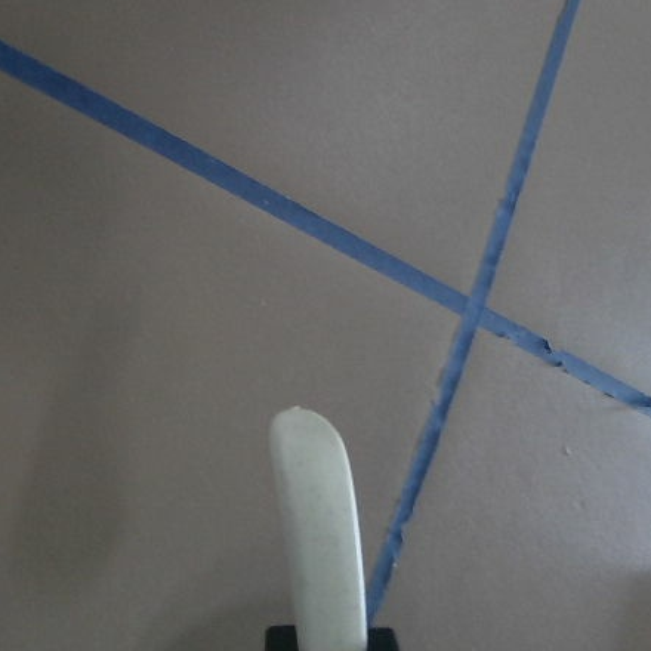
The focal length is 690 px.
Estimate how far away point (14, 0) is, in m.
0.246
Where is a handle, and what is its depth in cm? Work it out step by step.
Position in the image: (317, 523)
Opposite edges: (284, 535), (358, 524)
Size in pixels = sqrt((358 - 284)**2 + (535 - 524)**2) = 75 px
Actual size ~ 1.6 cm
Distance = focal length * actual size / size in pixels = 690 * 1.6 / 75 = 14.7 cm
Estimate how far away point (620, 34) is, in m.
0.371
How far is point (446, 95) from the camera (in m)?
0.322
